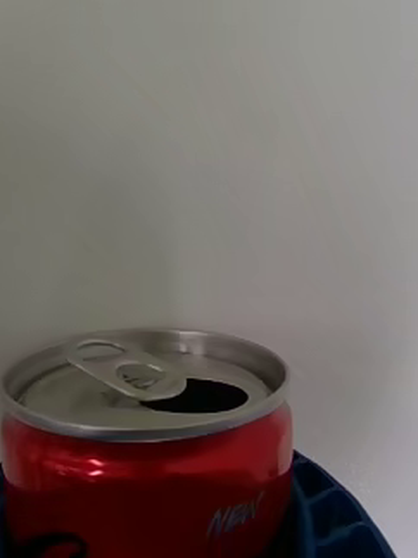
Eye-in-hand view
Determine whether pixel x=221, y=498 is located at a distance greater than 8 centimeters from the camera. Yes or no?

yes

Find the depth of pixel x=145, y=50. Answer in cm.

about 14 centimeters

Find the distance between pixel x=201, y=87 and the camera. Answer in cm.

about 15 centimeters

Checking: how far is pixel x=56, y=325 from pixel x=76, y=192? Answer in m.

about 0.03 meters

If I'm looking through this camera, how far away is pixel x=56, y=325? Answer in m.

about 0.15 meters

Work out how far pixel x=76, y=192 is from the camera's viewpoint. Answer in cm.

about 14 centimeters

